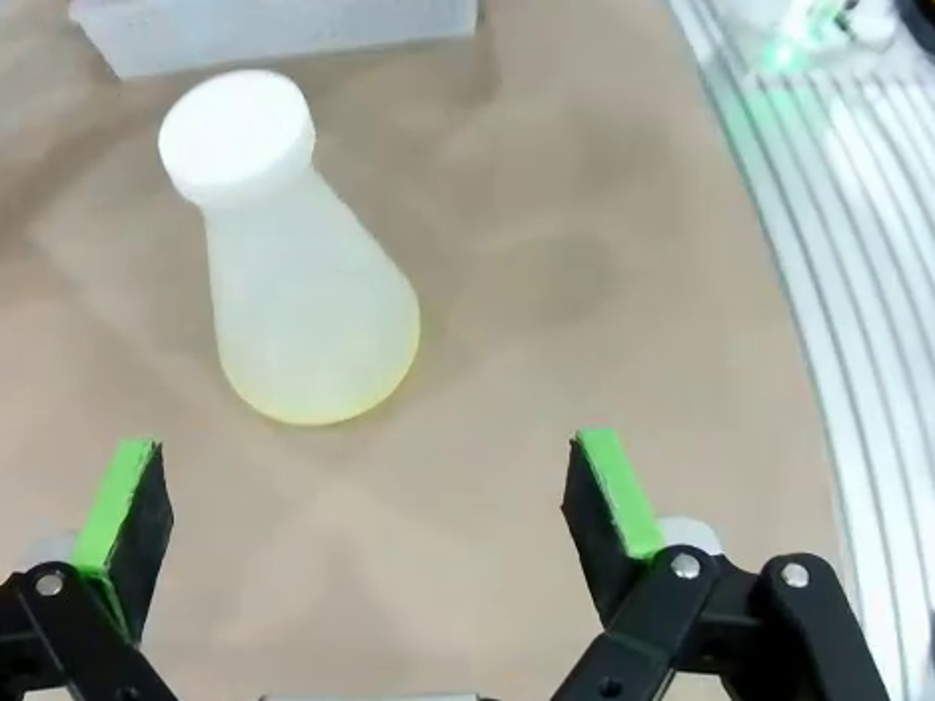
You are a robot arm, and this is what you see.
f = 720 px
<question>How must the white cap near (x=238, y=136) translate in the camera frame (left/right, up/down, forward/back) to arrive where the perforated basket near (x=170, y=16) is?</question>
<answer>left by 9.0 cm, up by 11.8 cm and forward by 22.1 cm</answer>
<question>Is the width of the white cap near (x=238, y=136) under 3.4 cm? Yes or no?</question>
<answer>no</answer>
